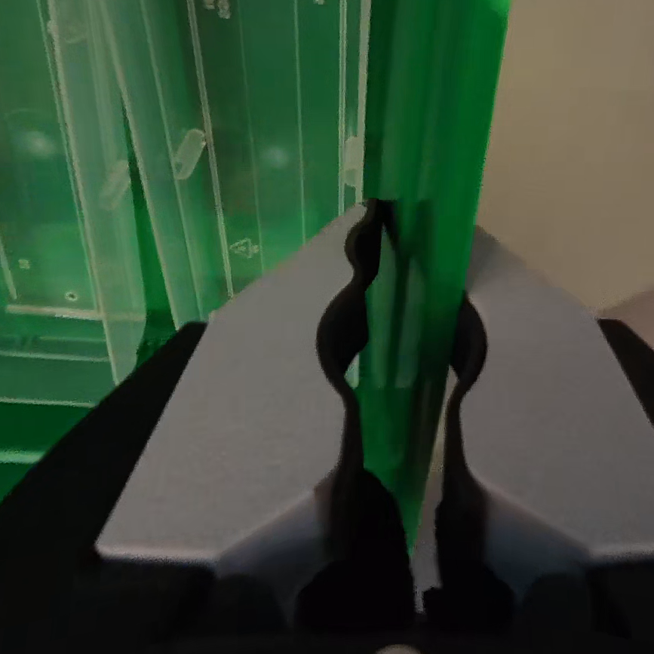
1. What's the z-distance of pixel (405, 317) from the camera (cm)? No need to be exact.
12
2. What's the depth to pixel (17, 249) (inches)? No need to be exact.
9
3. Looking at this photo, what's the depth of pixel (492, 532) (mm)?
70
